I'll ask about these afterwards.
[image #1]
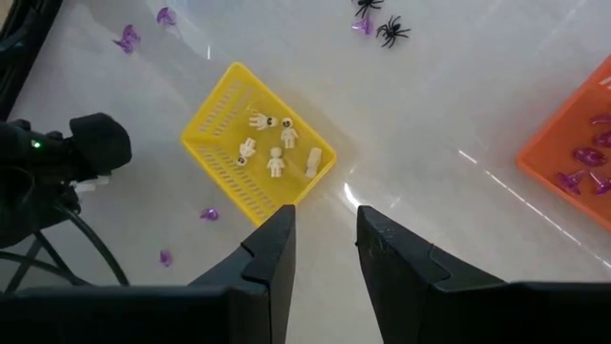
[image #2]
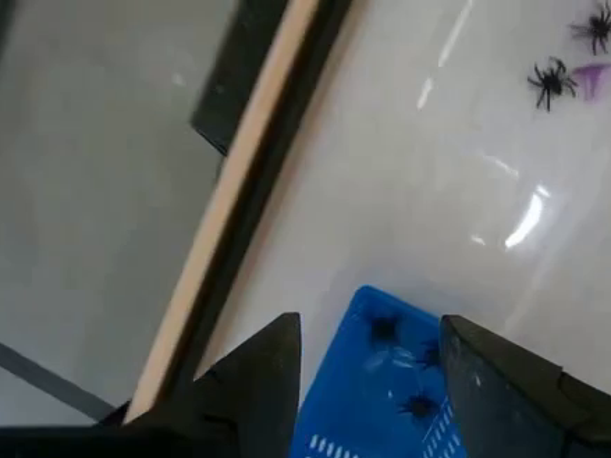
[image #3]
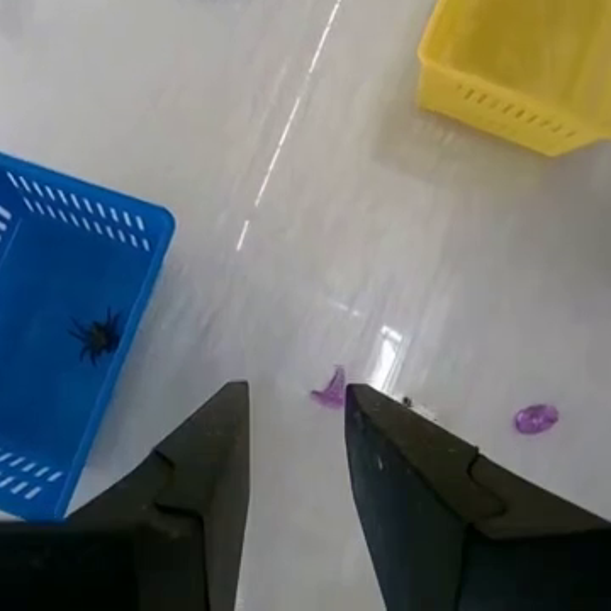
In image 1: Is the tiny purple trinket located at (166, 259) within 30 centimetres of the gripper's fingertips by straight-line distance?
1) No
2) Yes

1) No

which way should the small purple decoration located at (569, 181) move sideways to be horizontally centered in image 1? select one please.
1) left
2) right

1) left

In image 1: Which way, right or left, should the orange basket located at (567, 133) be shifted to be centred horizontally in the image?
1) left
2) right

1) left

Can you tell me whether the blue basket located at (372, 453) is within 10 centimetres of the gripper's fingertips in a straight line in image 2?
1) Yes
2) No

2) No

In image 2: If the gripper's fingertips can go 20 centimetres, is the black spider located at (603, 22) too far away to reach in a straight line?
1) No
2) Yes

2) Yes

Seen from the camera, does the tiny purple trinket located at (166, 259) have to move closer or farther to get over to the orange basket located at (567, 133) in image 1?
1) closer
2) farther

1) closer

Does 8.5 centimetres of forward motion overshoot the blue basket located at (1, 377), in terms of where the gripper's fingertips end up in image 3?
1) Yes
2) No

2) No

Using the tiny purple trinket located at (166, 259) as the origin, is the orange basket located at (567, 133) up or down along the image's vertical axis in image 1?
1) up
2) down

1) up

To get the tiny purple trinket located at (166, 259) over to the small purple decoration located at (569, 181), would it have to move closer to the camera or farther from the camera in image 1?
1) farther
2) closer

2) closer

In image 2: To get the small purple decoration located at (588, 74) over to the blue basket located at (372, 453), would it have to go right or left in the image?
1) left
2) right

1) left

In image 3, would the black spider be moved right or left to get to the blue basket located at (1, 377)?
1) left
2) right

1) left

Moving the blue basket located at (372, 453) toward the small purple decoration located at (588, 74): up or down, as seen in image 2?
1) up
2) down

1) up

